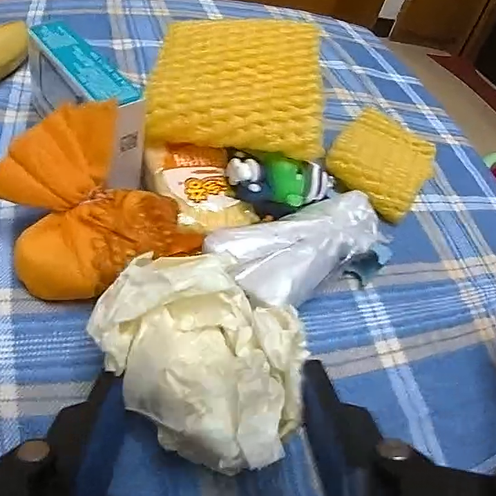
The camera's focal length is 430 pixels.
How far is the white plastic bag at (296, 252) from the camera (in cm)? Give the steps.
Physical size ~ 2.9 cm
Edge pixels: (286, 219), (310, 297)
Size in the image = sqrt((310 - 286)**2 + (297 - 219)**2) = 82 px
Depth = focal length * physical size / size in the image = 430 * 2.9 / 82 = 15.2 cm
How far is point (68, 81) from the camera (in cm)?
15.2
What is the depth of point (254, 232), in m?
0.148
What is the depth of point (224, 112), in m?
0.164
